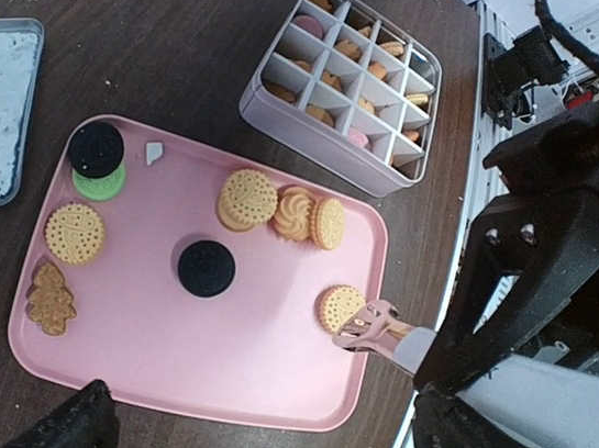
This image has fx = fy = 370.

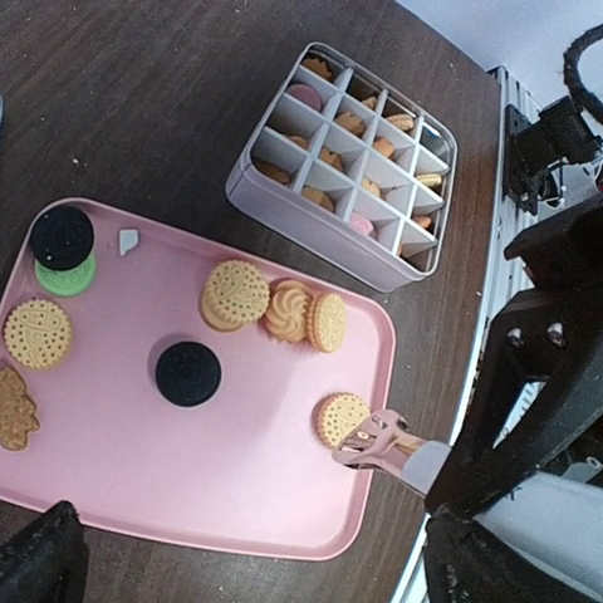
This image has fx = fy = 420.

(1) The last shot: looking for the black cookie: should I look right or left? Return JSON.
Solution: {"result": "left"}
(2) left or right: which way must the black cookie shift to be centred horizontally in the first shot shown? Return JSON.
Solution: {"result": "right"}
